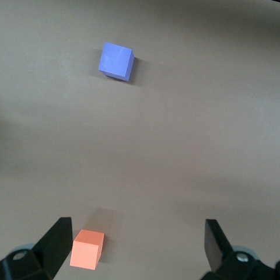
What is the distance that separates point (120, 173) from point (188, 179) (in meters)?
0.171

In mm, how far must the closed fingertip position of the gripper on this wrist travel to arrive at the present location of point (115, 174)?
411

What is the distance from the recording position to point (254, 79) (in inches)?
20.53

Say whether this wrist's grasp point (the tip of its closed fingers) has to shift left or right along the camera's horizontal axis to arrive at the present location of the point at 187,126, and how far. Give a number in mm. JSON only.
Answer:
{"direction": "right", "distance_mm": 114}

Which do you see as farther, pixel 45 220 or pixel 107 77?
pixel 45 220

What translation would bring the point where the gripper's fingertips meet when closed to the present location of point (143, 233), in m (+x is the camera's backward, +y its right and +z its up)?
(-0.417, 0.010, -0.181)

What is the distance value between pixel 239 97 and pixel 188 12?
23.4cm

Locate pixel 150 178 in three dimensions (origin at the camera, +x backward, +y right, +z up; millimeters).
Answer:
(-564, 26, -95)

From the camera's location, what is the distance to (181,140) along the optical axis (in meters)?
0.548

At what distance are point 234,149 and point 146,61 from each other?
30.0cm

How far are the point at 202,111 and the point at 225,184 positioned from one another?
190 millimetres

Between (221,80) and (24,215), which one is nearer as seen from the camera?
(221,80)

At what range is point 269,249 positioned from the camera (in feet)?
1.839

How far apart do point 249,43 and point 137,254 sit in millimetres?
596

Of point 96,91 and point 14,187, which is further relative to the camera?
point 14,187

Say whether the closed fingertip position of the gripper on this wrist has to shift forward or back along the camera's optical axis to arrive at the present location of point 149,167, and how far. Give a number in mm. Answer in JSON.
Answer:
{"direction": "forward", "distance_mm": 397}

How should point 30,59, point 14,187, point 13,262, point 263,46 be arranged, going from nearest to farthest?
point 13,262 → point 263,46 → point 30,59 → point 14,187

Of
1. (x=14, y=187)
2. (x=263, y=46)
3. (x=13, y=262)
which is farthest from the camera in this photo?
(x=14, y=187)

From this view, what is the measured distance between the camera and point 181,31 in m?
0.523

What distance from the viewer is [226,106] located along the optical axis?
1.747 feet

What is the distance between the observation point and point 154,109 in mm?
545

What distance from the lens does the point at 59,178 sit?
1.905ft

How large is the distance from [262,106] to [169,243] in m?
0.417

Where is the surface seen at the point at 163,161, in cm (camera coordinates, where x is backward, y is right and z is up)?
(-55.7, 5.7, -5.3)

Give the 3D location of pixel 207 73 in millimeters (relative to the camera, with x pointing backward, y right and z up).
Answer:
(-528, 161, 158)

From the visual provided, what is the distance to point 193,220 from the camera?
22.34 inches

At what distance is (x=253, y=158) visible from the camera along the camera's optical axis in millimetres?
540
